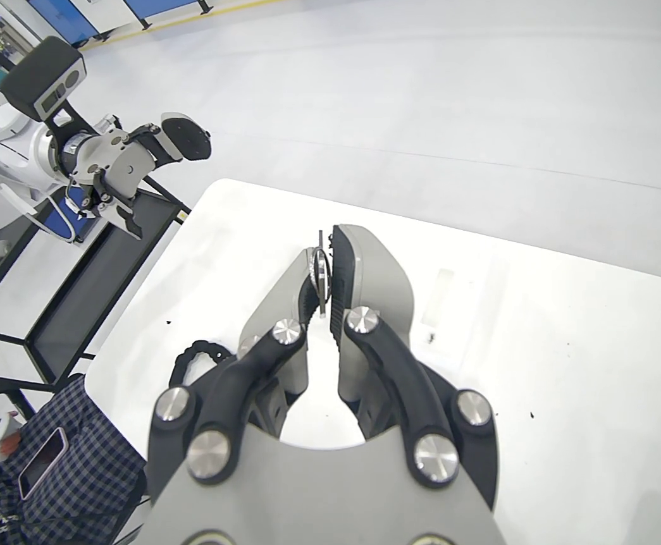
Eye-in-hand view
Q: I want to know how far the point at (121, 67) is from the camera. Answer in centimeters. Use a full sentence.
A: Looking through the camera, the point at (121, 67) is about 331.3 cm away.
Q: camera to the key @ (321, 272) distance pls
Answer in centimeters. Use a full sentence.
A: The key @ (321, 272) is at a depth of 11.3 cm.
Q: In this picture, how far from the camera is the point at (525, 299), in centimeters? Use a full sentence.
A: In this image, the depth of the point at (525, 299) is roughly 44.9 cm.
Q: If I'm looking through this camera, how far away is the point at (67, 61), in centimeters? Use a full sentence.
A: In this image, the depth of the point at (67, 61) is roughly 23.4 cm.
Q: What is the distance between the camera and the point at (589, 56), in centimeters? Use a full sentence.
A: Relative to the camera, the point at (589, 56) sits at a depth of 128.3 cm.
